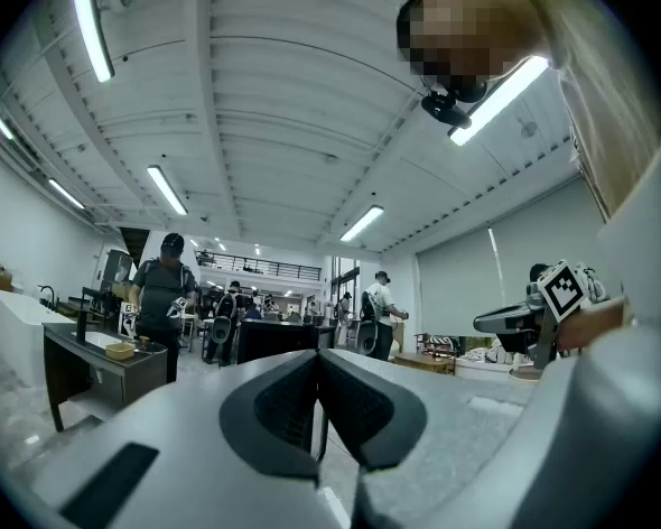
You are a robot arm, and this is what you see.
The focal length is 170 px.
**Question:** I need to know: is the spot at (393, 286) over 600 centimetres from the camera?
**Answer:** no

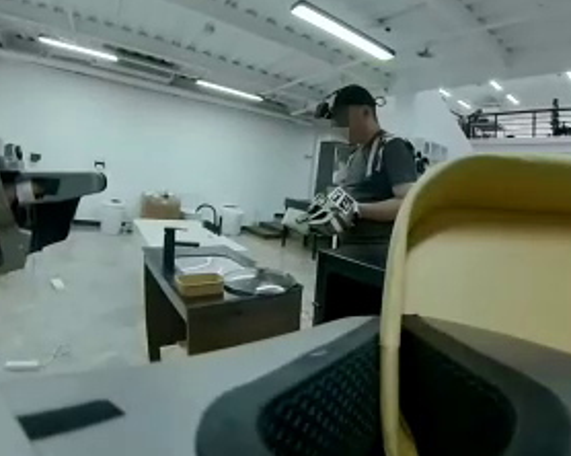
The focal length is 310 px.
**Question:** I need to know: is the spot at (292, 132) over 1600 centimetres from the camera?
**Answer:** no

